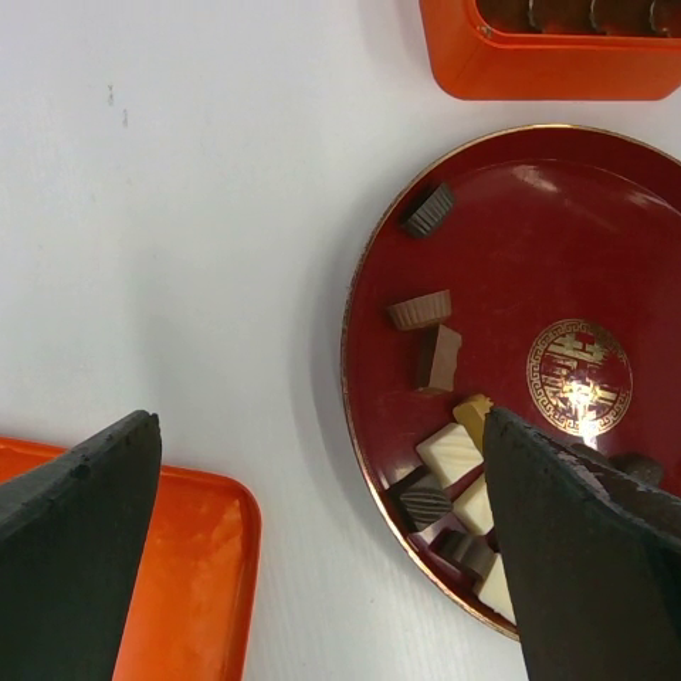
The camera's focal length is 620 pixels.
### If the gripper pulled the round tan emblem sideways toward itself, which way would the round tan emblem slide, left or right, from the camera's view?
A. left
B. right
A. left

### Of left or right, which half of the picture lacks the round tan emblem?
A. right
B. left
B. left

